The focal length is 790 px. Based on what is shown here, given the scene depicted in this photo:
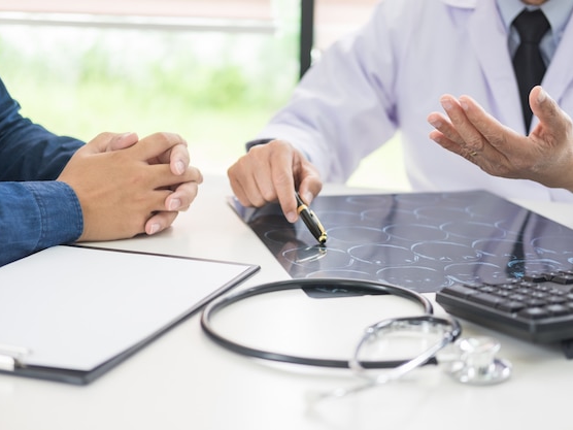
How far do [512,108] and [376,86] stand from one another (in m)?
0.33

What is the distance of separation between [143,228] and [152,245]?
0.04m

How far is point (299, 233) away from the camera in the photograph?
108 centimetres

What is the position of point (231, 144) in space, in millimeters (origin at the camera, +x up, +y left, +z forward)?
(589, 463, 6666)

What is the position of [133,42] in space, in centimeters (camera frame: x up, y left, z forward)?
(135, 120, 621)

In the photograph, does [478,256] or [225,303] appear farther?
[478,256]

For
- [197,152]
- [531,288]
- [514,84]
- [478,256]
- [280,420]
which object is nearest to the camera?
[280,420]

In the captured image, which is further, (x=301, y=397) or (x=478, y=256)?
(x=478, y=256)

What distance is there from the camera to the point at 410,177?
1.85m

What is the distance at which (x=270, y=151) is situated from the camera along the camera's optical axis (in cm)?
125

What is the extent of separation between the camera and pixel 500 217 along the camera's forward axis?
1.20 m

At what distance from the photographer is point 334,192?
4.59 feet

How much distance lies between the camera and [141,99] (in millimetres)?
6698

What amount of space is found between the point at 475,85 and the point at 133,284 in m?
1.16

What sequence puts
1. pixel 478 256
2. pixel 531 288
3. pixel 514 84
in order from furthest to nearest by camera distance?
pixel 514 84, pixel 478 256, pixel 531 288

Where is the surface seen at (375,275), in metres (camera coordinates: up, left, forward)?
(-0.07, -0.10, 0.87)

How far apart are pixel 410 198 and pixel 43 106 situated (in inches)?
227

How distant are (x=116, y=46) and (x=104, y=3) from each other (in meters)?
2.84

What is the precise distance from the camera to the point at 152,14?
3501 millimetres

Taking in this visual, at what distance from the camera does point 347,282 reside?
81 centimetres

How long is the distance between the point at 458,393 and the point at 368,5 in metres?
3.04

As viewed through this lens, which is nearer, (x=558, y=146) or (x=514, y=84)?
(x=558, y=146)

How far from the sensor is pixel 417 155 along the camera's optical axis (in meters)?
1.82
